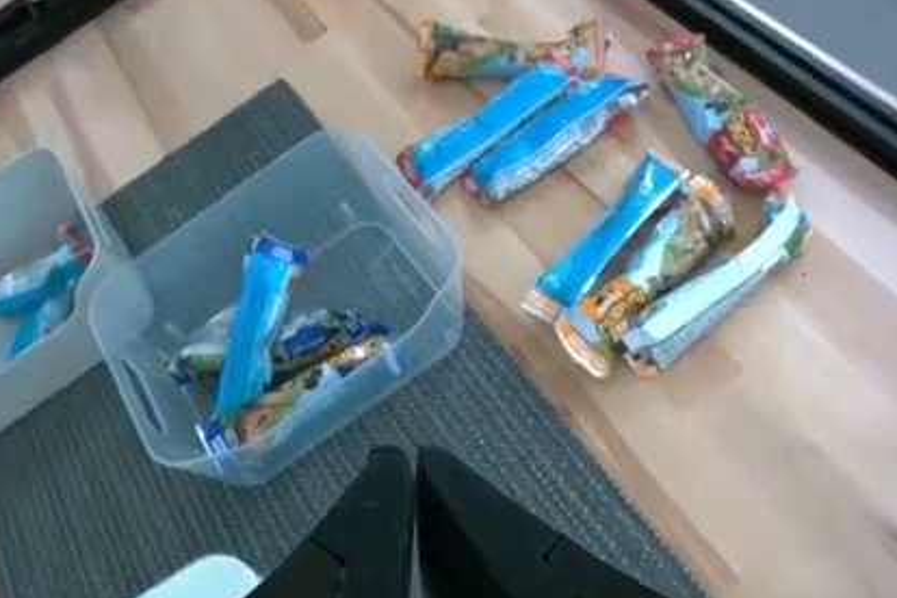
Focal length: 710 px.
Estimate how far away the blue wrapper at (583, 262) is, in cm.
43.2
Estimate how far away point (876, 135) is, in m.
0.40
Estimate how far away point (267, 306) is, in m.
0.42
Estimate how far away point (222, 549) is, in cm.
42.1
